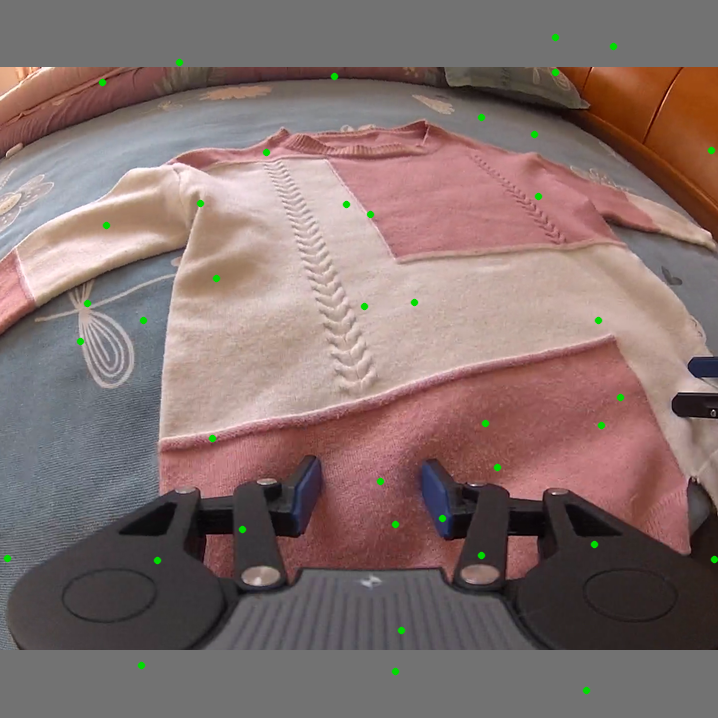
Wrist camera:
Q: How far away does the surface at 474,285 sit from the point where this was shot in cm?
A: 23.9 cm.
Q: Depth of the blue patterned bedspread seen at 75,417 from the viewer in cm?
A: 15.8 cm.
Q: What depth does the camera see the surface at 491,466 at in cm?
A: 16.5 cm.
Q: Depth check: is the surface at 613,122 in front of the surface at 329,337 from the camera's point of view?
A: No.
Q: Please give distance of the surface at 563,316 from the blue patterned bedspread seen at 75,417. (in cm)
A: 31.5 cm.
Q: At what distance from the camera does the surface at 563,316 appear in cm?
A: 23.4 cm.
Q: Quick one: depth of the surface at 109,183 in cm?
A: 31.3 cm.
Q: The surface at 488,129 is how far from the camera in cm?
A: 52.4 cm.
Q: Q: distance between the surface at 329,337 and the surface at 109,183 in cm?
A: 34.2 cm.
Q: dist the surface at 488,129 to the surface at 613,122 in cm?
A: 52.0 cm.
